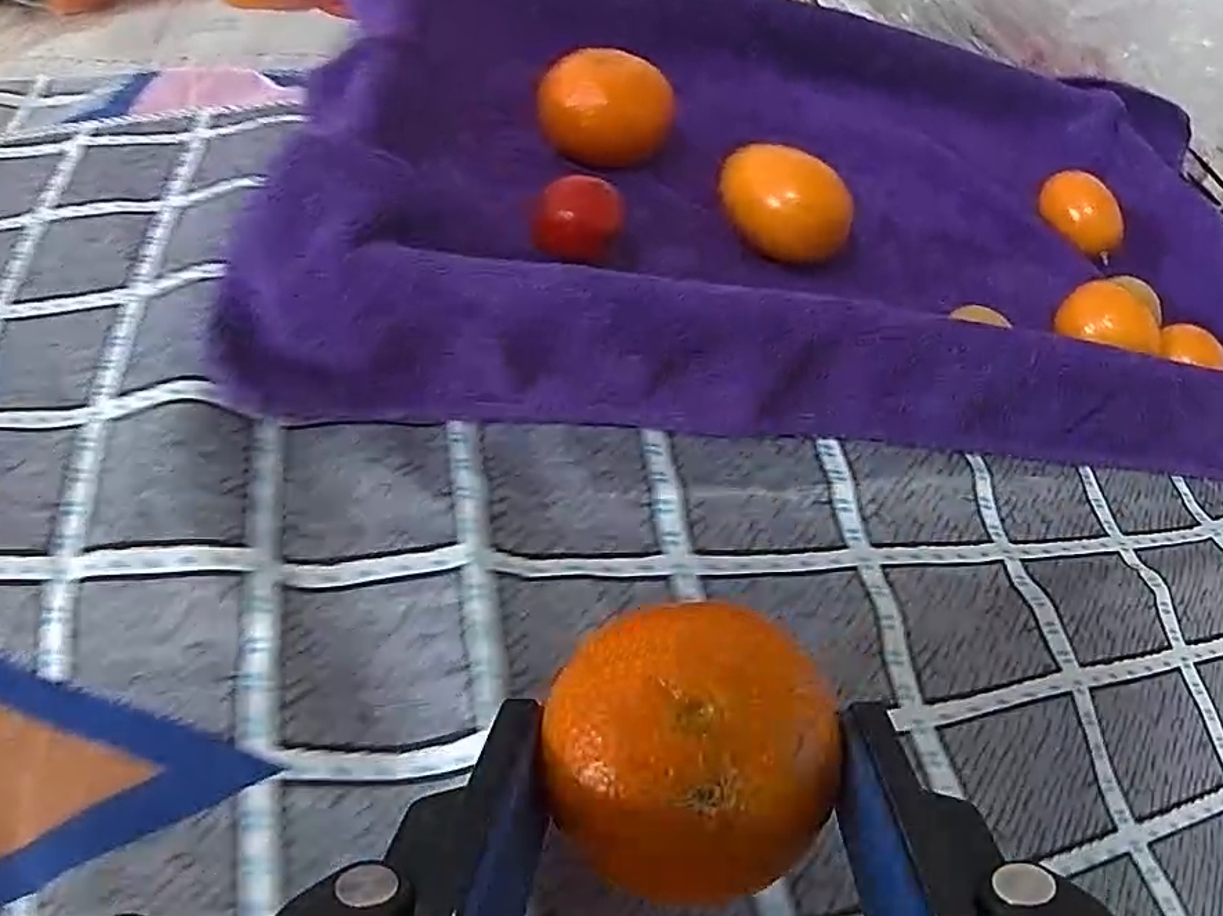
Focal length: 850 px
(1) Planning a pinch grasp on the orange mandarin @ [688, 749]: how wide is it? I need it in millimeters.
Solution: 38
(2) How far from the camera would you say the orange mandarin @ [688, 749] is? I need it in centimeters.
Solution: 9.7
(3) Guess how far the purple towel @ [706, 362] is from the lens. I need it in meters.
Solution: 0.172
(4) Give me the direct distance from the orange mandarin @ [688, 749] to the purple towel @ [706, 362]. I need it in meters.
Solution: 0.095
